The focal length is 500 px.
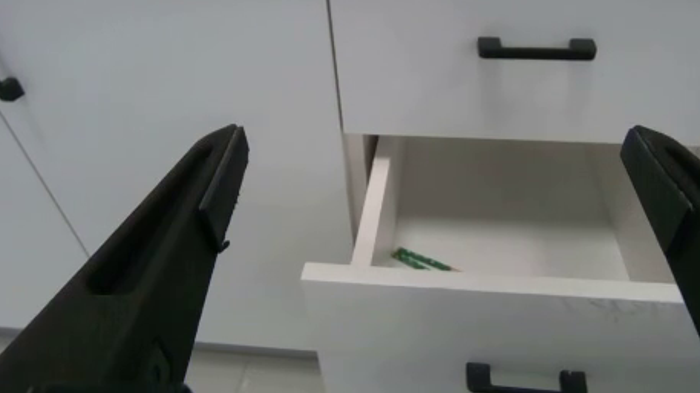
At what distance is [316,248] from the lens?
0.658 meters

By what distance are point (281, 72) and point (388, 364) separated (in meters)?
0.296

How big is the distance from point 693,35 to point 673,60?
0.026 metres

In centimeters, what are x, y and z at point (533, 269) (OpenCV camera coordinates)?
(22.5, 9.0, 60.4)

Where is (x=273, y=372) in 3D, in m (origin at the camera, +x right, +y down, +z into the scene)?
(-0.127, 0.300, 0.895)

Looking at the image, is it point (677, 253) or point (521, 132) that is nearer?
point (677, 253)

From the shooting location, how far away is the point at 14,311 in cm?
86.9

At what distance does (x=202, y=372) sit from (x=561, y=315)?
0.699m

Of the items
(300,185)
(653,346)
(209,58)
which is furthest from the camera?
(300,185)

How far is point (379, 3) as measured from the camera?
0.444 meters

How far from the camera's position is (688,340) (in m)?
0.376

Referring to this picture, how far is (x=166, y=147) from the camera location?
0.592 meters

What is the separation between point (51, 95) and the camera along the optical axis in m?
0.575

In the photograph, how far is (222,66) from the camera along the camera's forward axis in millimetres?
513

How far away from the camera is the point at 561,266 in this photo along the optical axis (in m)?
0.604

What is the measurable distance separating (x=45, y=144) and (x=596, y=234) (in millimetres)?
681

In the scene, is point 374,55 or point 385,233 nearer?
point 374,55
